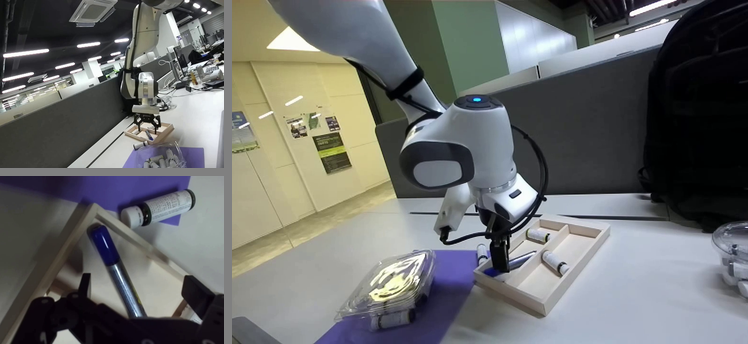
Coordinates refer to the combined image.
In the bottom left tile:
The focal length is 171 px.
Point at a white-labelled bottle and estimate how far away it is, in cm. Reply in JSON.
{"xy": [165, 206], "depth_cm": 17.0}
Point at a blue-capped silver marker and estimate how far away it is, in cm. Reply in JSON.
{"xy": [117, 271], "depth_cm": 17.6}
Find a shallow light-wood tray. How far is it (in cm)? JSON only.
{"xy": [119, 228], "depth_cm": 17.4}
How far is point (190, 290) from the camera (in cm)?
14.8
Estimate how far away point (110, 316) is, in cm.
8.8
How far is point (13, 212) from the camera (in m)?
0.151
